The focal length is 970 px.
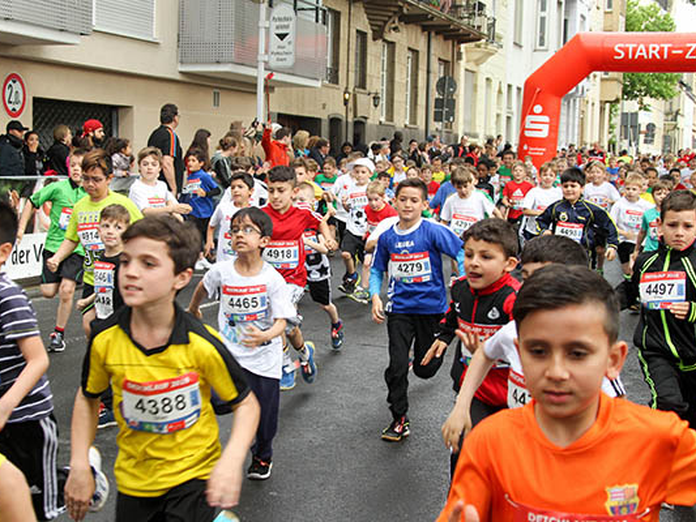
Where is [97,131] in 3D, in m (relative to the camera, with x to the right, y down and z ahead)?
(-3.52, -1.82, 13.51)

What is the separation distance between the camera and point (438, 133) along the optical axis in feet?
121

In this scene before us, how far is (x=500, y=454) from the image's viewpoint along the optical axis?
2.46m

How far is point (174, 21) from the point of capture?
20.8 m

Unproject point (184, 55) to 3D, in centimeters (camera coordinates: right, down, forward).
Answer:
(-357, -450, 2109)

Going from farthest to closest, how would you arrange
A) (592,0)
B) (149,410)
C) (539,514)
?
(592,0), (149,410), (539,514)

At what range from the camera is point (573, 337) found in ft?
7.69

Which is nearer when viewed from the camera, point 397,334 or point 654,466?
point 654,466

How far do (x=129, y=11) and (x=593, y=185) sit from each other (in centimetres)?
995

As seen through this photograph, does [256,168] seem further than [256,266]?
Yes

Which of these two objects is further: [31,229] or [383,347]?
[31,229]

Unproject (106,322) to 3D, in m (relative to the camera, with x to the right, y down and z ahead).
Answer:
(-0.88, 0.23, 3.53)

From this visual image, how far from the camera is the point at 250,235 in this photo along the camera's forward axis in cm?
572

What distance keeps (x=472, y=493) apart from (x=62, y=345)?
6.89 meters

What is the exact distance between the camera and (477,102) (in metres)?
41.9

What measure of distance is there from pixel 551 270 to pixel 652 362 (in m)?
3.33

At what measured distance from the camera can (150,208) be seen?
32.5 ft

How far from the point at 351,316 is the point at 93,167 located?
14.8 feet

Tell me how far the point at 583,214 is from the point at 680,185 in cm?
628

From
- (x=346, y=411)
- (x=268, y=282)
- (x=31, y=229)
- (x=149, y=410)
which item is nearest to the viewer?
(x=149, y=410)

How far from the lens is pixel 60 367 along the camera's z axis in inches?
316

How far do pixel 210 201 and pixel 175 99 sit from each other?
8.40 m

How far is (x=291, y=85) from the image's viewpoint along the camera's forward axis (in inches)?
972
